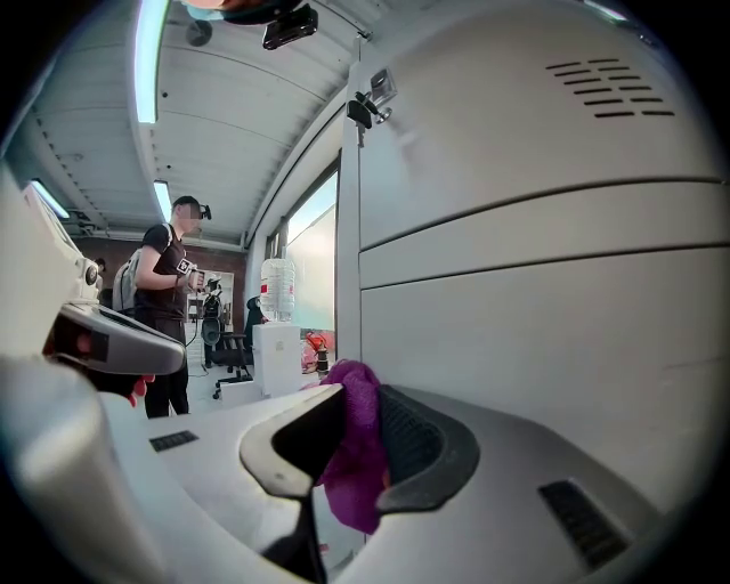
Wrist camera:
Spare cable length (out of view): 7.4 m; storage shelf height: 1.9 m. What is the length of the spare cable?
7.4 m
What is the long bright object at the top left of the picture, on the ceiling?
It is a long ceiling light.
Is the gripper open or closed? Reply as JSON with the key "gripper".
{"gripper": "closed"}
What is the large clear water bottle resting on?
a white water dispenser
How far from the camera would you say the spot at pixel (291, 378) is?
The range from the camera to the spot at pixel (291, 378) is 42.8 in.
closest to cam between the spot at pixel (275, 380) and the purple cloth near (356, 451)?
Measured from the camera, the closer of the spot at pixel (275, 380) and the purple cloth near (356, 451) is the purple cloth near (356, 451).
